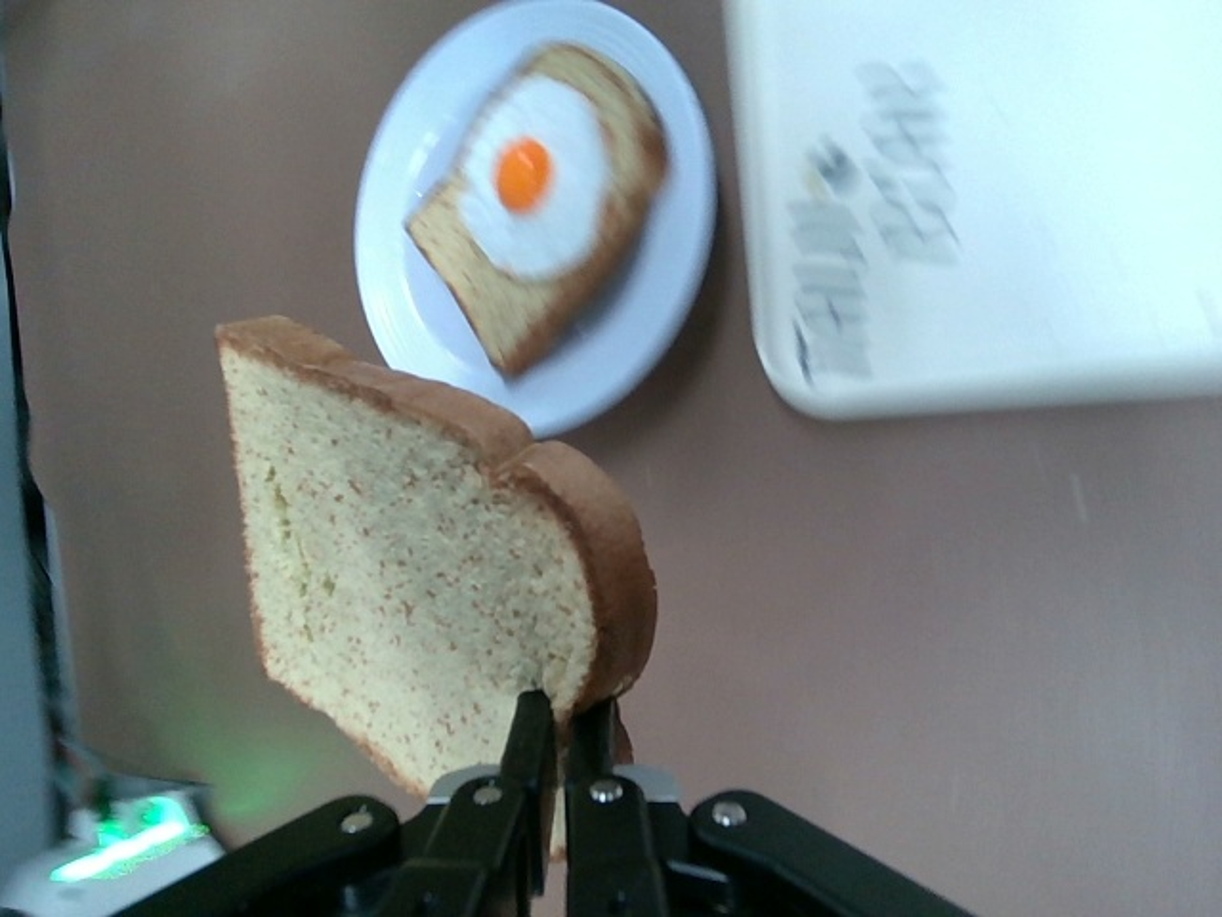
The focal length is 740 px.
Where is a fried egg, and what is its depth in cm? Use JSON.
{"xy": [537, 170], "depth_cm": 34.8}
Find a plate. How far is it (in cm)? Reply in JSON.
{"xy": [625, 329], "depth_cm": 35.3}
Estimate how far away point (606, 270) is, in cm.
34.8
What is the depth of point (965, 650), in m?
0.311
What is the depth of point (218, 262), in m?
0.540
